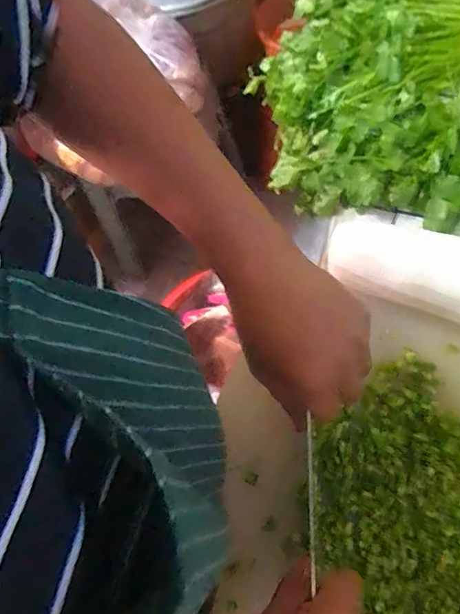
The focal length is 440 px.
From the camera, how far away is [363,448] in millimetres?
330

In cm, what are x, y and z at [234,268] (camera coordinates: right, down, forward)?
(0.7, -2.0, 28.1)

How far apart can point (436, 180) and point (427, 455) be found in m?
0.253

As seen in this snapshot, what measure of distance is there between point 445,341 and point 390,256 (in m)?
0.096

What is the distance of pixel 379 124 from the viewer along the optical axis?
0.451 m

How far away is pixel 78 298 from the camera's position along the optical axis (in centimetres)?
17.9

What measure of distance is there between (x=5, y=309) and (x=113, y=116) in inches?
6.56

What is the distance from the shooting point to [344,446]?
0.334 meters

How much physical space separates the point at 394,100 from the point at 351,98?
0.045 m

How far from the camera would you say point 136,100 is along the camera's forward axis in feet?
0.920

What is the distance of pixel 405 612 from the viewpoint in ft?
0.908

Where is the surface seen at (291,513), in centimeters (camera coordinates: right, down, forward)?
(5.1, 16.5, 32.4)

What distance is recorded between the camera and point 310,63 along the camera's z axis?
0.544 m

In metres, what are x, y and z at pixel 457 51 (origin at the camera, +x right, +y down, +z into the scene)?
(0.253, -0.269, 0.482)

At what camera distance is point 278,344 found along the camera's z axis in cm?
27.2

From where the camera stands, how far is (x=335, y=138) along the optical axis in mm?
485
